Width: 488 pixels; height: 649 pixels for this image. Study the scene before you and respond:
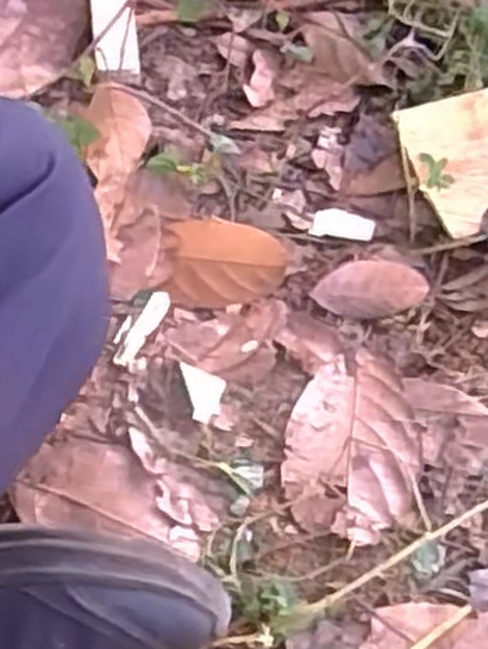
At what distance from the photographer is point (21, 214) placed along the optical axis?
0.38 m

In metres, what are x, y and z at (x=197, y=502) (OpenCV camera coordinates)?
(-0.027, 0.106, 0.549)

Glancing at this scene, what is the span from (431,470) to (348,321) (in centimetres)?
11.8

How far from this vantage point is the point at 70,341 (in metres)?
0.42

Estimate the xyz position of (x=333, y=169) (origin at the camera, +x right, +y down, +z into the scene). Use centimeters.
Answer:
(6.5, -11.2, 67.3)

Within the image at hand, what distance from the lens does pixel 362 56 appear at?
712 mm

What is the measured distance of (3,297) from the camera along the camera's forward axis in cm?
38.9

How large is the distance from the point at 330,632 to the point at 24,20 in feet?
1.62

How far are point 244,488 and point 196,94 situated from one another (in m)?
0.31

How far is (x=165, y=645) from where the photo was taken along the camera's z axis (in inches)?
17.49

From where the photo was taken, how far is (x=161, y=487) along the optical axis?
551 millimetres

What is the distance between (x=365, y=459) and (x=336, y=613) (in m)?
0.10

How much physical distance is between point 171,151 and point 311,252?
12.7 centimetres

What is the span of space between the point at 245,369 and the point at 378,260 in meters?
0.12

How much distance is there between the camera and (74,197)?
1.309 feet

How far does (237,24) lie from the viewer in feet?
2.39

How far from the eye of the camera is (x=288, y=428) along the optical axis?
573 mm

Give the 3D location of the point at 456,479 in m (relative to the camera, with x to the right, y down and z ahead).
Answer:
(0.129, 0.094, 0.554)
